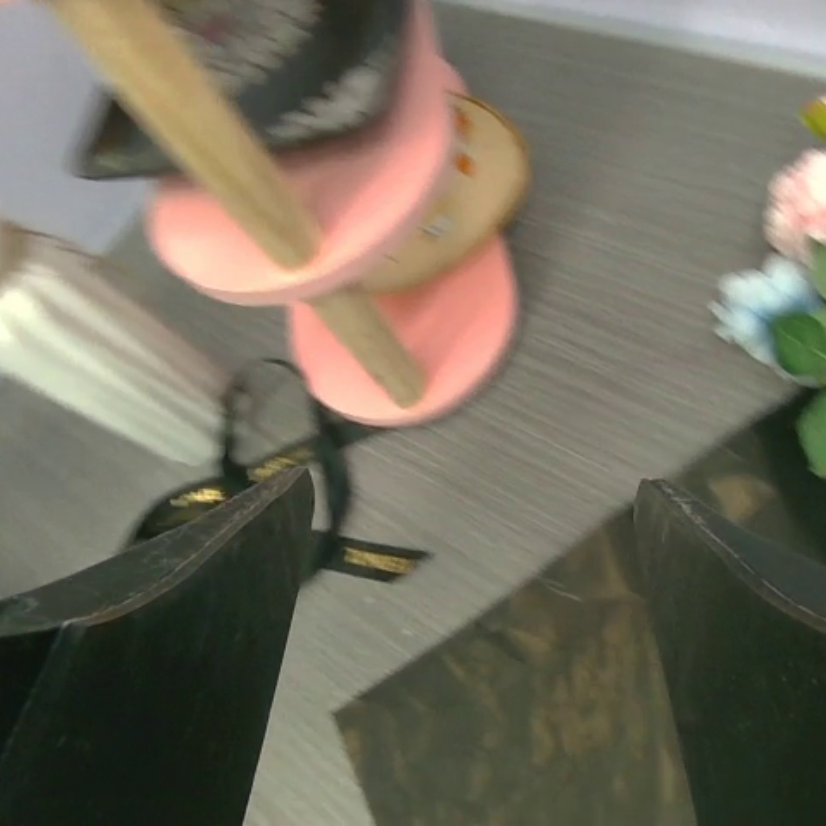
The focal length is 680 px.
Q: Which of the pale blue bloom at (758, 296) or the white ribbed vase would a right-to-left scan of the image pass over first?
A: the pale blue bloom
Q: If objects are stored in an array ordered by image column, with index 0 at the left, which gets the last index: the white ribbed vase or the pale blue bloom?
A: the pale blue bloom
